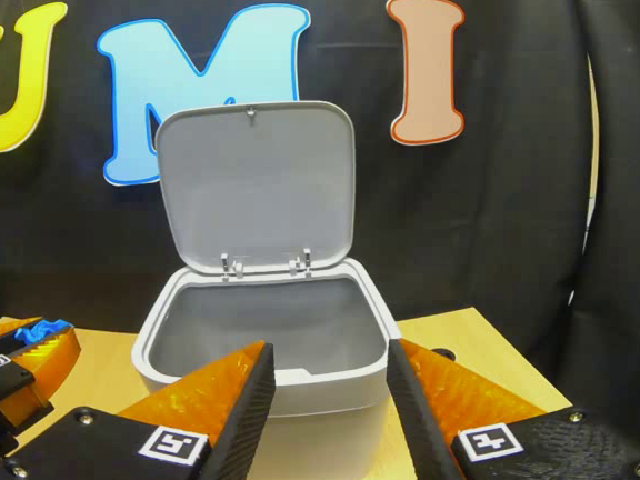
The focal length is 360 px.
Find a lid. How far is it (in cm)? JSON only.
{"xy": [253, 158], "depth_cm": 32.6}
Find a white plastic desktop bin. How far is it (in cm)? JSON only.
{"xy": [268, 286], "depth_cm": 37.3}
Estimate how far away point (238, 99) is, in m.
0.489
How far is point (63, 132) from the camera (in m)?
0.454
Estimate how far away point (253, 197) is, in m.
0.341
